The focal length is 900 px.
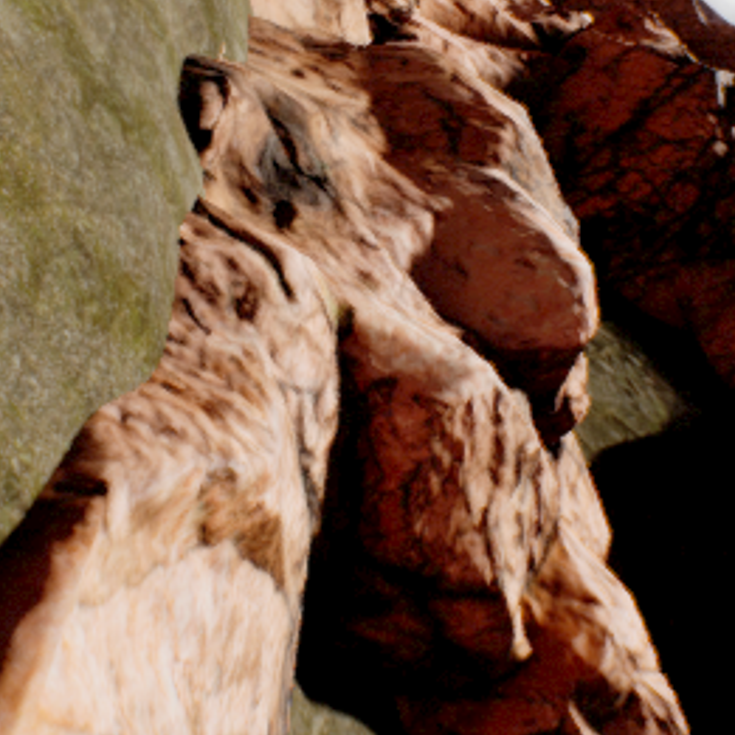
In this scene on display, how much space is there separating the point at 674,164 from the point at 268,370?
30.4 metres

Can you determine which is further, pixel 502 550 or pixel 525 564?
pixel 525 564

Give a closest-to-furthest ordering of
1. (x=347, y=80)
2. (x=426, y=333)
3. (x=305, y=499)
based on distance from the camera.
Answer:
1. (x=305, y=499)
2. (x=426, y=333)
3. (x=347, y=80)

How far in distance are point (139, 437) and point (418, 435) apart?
6.24m

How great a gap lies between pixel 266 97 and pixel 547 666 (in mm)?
11726

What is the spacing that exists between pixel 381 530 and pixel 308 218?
5650 mm

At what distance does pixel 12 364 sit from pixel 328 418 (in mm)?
6260

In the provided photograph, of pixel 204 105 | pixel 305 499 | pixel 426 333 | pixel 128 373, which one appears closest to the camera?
pixel 128 373

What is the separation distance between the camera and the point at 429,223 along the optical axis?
1842 cm

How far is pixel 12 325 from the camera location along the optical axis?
28.6 ft

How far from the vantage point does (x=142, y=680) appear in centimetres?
866

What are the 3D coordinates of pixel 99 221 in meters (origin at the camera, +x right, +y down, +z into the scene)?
(-3.24, -1.80, 10.56)

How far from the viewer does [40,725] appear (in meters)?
6.87

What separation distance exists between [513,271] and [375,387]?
16.3 ft

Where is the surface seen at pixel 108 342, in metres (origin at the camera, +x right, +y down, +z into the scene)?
(-2.95, -0.35, 10.15)

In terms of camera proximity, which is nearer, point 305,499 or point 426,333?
point 305,499

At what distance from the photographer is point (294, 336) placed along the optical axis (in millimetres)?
13581

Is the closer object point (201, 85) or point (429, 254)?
point (201, 85)

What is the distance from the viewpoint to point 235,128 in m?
15.5

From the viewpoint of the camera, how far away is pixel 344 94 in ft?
67.2

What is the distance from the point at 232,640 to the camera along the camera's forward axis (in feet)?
35.8

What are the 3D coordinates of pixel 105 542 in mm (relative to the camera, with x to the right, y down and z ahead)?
(-2386, 1485, 8455)

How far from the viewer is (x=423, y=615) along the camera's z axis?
16.2 meters
